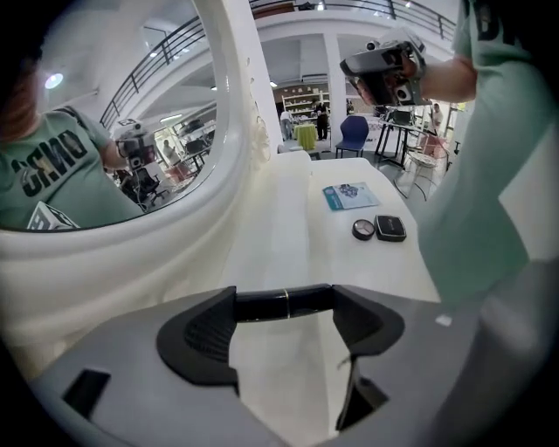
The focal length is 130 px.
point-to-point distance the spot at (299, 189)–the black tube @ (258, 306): 23.8 cm
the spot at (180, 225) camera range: 10.1 cm
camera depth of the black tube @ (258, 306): 9.4 cm
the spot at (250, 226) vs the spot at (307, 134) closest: the spot at (250, 226)
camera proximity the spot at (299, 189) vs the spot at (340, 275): the spot at (340, 275)
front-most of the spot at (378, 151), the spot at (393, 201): the spot at (393, 201)
